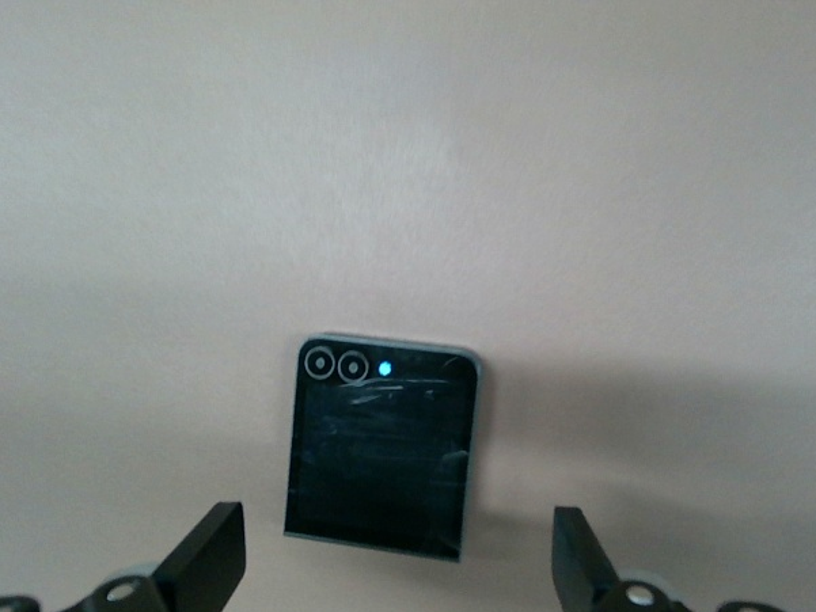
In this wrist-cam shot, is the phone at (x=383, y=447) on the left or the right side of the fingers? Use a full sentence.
In this image, the phone at (x=383, y=447) sits on the gripper's left.

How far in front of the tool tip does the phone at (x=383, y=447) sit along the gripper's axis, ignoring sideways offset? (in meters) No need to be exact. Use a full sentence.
Only counting the approach direction, the phone at (x=383, y=447) is forward of the fingertip plane by 0.05 meters.

